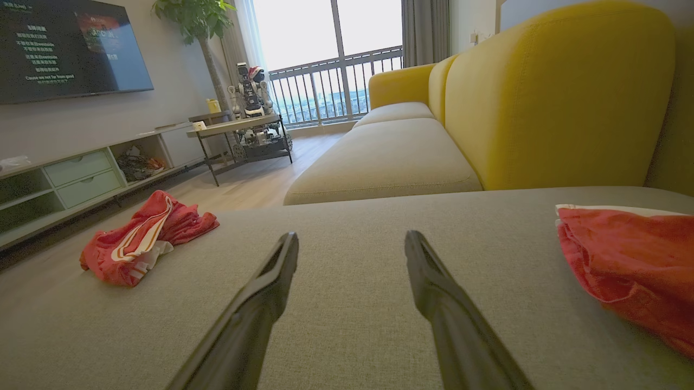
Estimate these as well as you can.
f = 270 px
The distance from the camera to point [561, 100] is 51.8 cm.
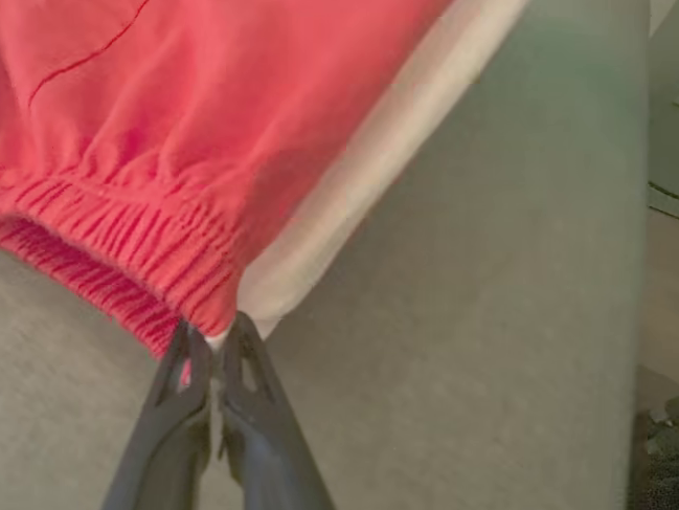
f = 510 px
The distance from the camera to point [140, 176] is 14.3 cm.
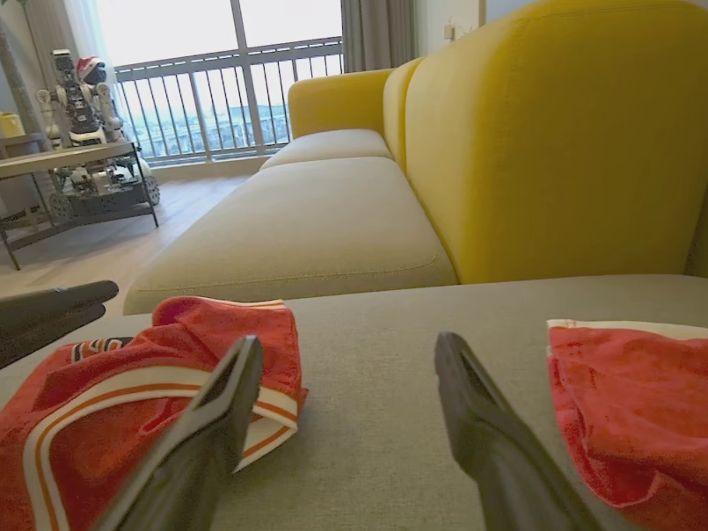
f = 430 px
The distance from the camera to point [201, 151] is 419.1 cm.
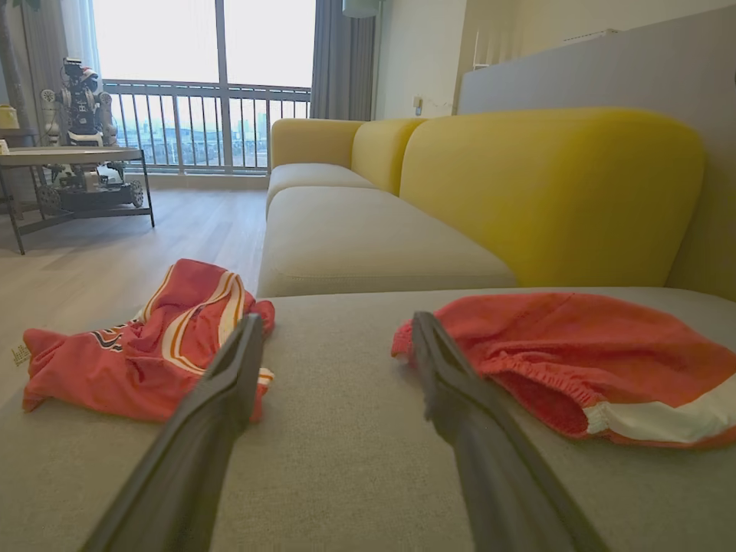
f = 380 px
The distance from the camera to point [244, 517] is 22.8 cm.
